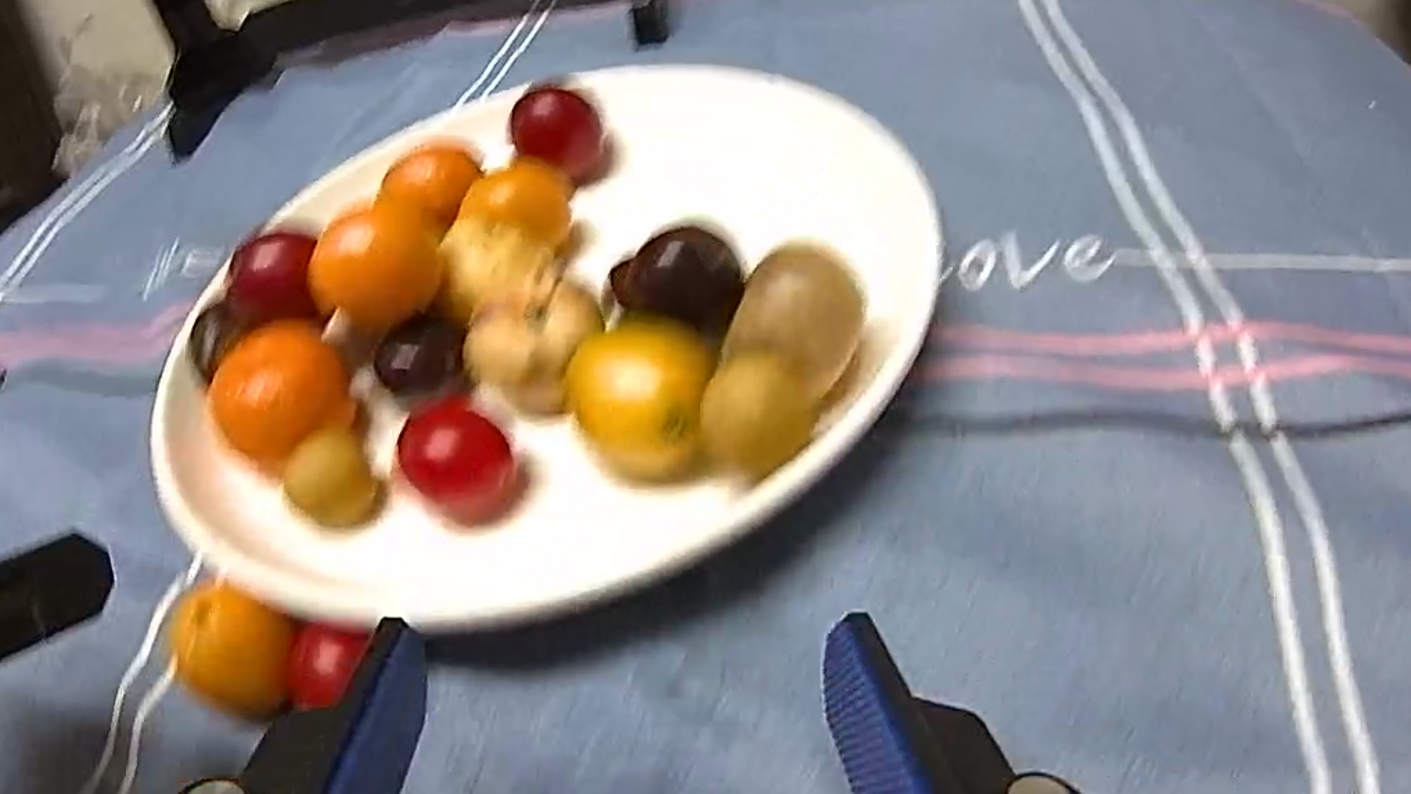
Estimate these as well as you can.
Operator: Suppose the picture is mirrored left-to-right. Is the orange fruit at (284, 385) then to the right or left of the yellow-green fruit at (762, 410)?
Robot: right
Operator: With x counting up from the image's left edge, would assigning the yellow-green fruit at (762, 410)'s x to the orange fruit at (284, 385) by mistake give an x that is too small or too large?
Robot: too large
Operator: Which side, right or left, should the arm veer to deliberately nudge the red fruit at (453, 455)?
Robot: left
